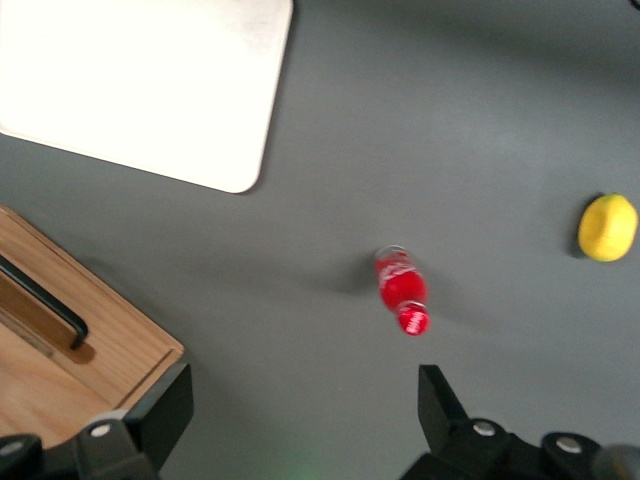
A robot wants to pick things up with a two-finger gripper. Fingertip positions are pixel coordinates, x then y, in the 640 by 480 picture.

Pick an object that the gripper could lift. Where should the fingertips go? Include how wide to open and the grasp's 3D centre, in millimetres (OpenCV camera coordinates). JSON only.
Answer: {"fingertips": [[389, 327], [430, 291]], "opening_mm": 55, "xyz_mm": [86, 70, 386]}

